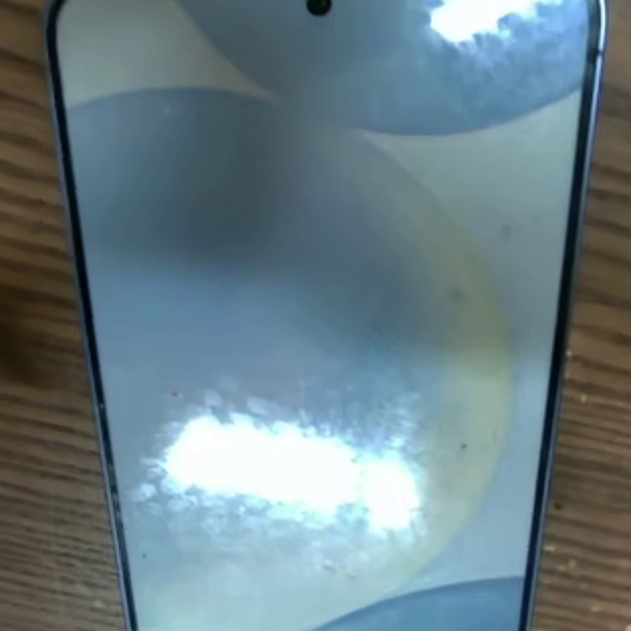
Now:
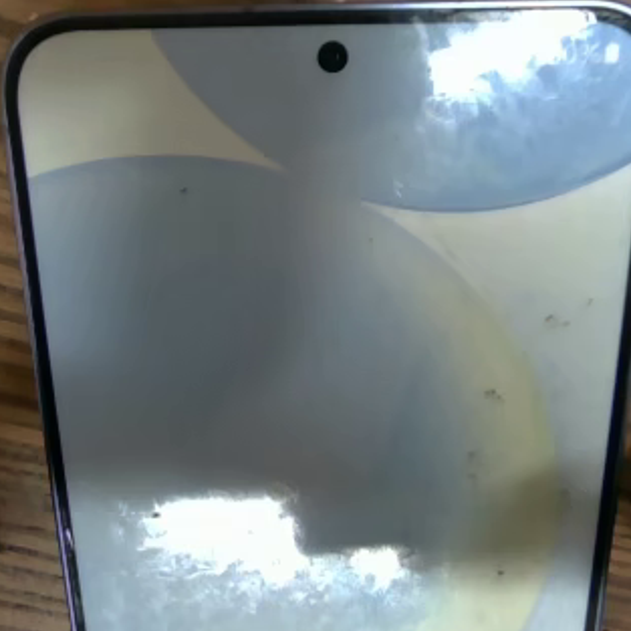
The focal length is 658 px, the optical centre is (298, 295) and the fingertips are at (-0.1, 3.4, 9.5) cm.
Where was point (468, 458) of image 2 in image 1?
[435, 350]
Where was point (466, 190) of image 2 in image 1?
[432, 117]
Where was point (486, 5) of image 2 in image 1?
out of view
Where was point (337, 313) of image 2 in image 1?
[324, 225]
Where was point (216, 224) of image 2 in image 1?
[224, 148]
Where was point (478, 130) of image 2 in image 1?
[442, 64]
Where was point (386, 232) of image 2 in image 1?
[365, 154]
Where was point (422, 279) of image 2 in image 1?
[395, 194]
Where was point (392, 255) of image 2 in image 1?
[370, 174]
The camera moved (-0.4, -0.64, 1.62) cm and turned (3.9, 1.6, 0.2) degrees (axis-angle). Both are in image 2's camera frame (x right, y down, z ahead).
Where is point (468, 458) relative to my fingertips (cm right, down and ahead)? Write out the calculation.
Match in image 1: (435, 350)
Lens distortion: small
Without the rotation = (435, 350) rotated by (-3.9, -1.6, -0.2) degrees = (417, 395)
Shift in y = 395 - 458 = -63 px
Pixels from centre = 395 - 295 = 100 px
Depth = (focal length · move down - pixels from centre · move ahead) / shift = (658 · (-0.64) - 100 · 1.62) / (-63) = (-421.12 - 162) / (-63) = -583.12 / (-63) = 9.3 cm
Right of the camera = (x - centre x) · depth / focal length = (468 - 298) · 9.3 / 658 = 2.4 cm
Down from the camera = (y - centre y) · depth / focal length = (458 - 295) · 9.3 / 658 = 2.3 cm
Offset = (right, down, depth) - fingertips = (2.4, 2.3, 9.3) - (-0.1, 3.4, 9.5) = (2.5, -1.1, -0.2) cm
Would the fingertips close on that exact spot? maybe
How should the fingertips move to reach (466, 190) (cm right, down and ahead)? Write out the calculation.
Match in image 1: (432, 117)
Lens distortion: small
Without the rotation = (432, 117) rotated by (-3.9, -1.6, -0.2) degrees = (410, 165)
Shift in x = 410 - 466 = -56 px
Pixels from centre = 410 - 298 = 112 px
Depth = (focal length · move right - pixels from centre · move ahead) / shift = (658 · (-0.4) - 112 · 1.62) / (-56) = (-263.2 - 181.44) / (-56) = -444.64 / (-56) = 7.9 cm
Right of the camera = (x - centre x) · depth / focal length = (466 - 298) · 7.9 / 658 = 2.0 cm
Down from the camera = (y - centre y) · depth / focal length = (190 - 295) · 7.9 / 658 = -1.3 cm
Offset = (right, down, depth) - fingertips = (2.0, -1.3, 7.9) - (-0.1, 3.4, 9.5) = (2.1, -4.7, -1.6) cm
Would the fingertips close on that exact spot? no
